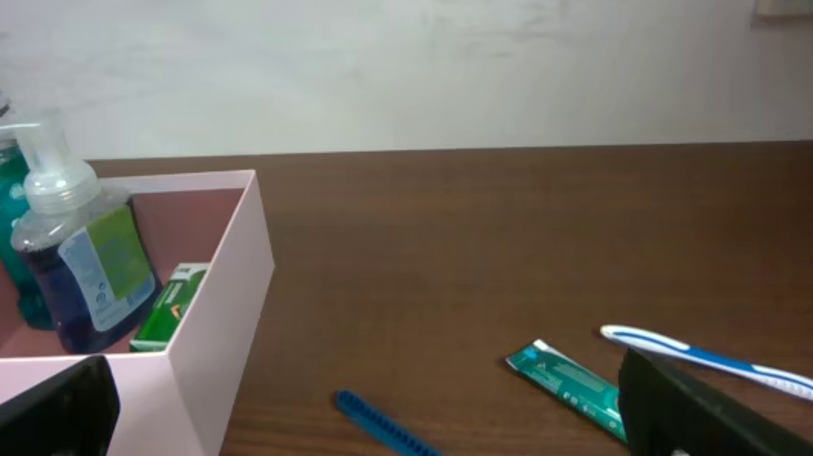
**Question:** from the fingertips, is the toothbrush located at (798, 386) under 20 cm away
**Answer:** nope

